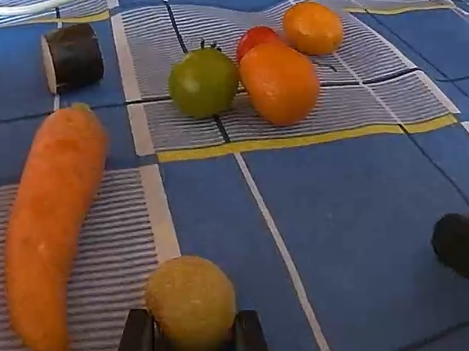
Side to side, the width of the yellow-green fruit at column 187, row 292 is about 22 mm.
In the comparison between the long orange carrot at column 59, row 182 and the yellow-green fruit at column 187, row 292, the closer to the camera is the yellow-green fruit.
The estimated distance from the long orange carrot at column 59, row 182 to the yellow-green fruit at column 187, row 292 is 60 mm.
